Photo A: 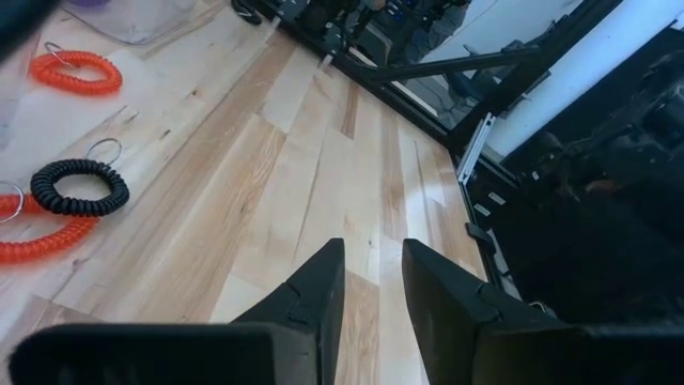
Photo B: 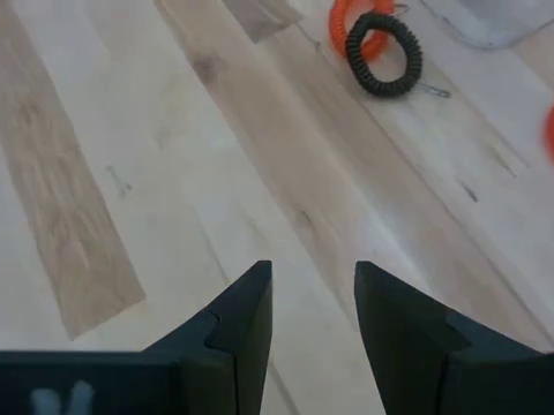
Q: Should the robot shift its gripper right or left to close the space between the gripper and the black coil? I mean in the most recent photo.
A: right
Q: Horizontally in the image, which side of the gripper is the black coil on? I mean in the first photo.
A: left
